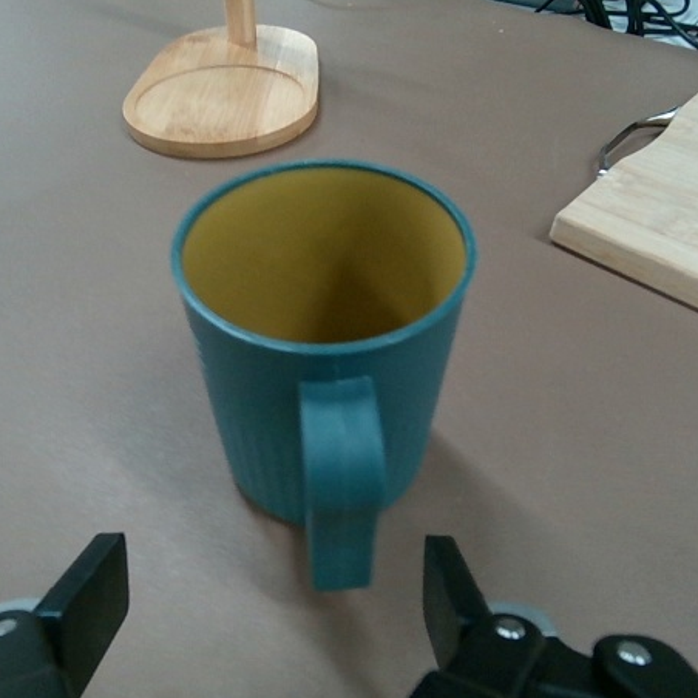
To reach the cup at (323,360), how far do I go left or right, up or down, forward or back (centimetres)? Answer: 1 cm right; 6 cm up; 2 cm back.
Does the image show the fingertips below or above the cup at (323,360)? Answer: Below.
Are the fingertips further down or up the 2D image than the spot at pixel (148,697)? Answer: Up.
